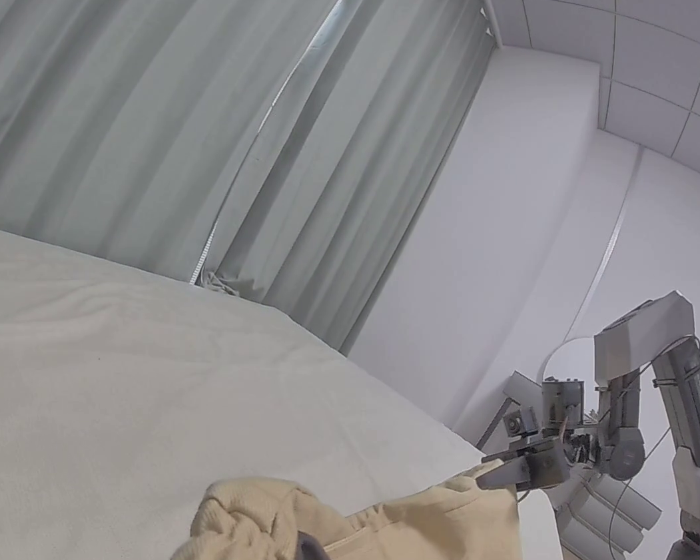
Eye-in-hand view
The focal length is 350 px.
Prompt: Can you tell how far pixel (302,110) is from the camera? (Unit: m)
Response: 1.41

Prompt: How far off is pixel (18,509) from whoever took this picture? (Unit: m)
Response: 0.13

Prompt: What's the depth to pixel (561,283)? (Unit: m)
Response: 2.39

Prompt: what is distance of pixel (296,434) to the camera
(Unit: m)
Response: 0.50

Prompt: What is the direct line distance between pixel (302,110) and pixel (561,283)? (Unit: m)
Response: 2.07

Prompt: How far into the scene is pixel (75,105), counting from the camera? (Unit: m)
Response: 0.76

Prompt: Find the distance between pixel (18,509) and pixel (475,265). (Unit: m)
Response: 2.40

